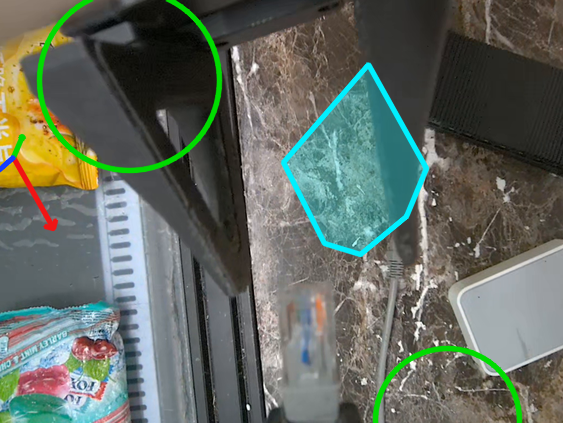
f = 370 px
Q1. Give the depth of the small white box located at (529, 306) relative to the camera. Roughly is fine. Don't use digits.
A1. twenty-seven centimetres

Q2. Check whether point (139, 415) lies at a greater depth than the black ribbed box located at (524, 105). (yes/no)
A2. yes

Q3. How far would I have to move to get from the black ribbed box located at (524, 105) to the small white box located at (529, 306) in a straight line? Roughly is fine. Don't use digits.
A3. fifteen centimetres

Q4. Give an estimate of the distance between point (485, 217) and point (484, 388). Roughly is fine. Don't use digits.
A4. thirteen centimetres

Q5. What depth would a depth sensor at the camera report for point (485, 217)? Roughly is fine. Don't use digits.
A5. thirty centimetres

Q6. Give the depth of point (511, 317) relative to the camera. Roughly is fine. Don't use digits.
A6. twenty-seven centimetres

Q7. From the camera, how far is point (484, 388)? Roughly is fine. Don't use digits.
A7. thirty centimetres

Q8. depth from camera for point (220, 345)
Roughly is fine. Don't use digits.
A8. thirty-two centimetres

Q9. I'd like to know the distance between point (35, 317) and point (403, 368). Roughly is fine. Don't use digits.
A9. thirty-one centimetres

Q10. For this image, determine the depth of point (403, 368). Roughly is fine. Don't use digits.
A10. thirty centimetres

